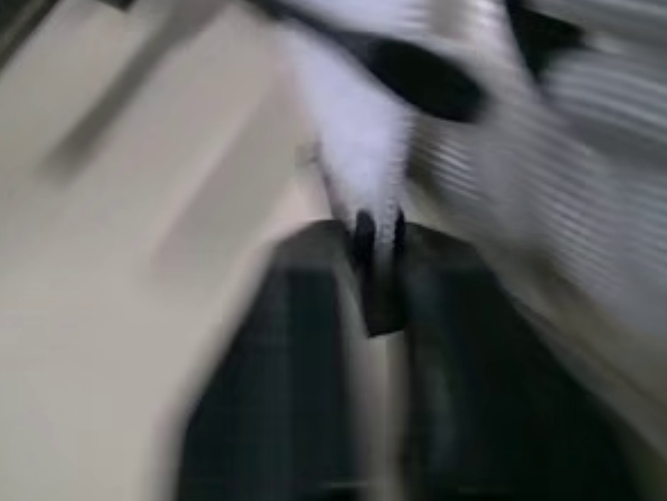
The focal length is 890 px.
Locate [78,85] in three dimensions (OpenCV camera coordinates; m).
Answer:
(-0.052, -0.034, 0.175)

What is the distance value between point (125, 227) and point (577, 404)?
0.315 feet

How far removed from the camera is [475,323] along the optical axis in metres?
0.078

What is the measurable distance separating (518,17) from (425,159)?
0.075 feet

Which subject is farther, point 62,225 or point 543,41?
point 62,225

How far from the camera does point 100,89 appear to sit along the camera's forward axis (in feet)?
0.560

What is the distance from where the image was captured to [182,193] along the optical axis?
0.480ft

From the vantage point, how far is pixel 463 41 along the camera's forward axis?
79mm

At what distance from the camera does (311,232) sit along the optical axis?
9.2 centimetres

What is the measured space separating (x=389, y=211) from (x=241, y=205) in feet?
0.159

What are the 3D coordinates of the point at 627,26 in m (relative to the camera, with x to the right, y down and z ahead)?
(0.022, -0.017, 0.066)

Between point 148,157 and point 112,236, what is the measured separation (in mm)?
16

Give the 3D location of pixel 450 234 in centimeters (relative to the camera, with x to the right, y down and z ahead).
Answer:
(1.3, -0.2, 9.7)

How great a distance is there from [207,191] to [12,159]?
54 millimetres

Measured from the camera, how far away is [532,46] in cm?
7.3

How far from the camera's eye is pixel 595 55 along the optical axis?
0.069 metres

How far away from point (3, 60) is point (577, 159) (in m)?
0.111

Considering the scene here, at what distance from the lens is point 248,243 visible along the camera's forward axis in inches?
5.28

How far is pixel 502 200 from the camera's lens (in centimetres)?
8.8
